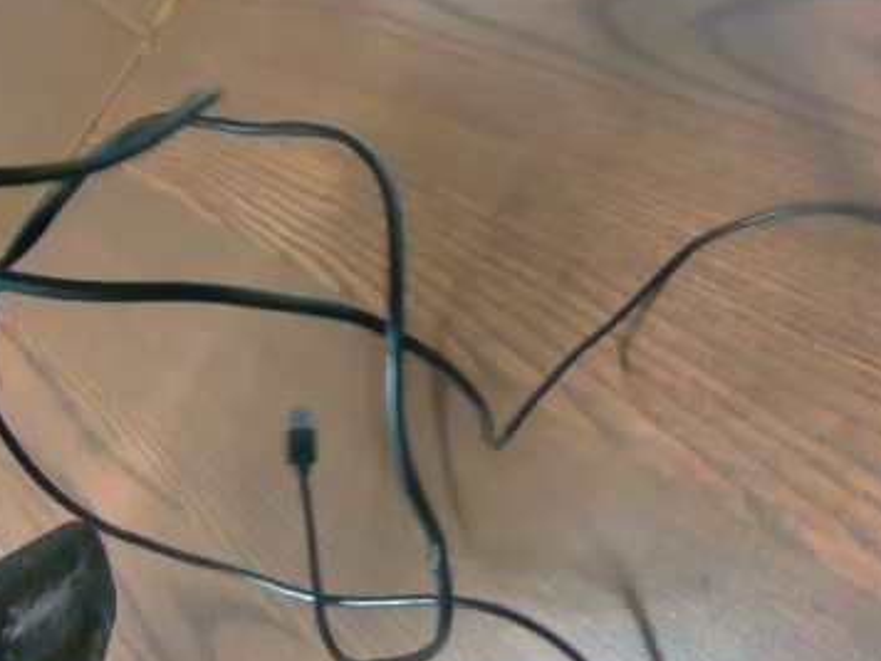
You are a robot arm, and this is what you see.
1. Lateral offset direction of the small plug relative to the TCP: left or right? Use a full sentence.
The side of the gripper that the small plug is on is the left.
2. How far ahead along the tool axis is the small plug from the TCP? Use a full sentence.
In the pointing direction, the distance still to close between the jaws and the small plug is 0.366m.
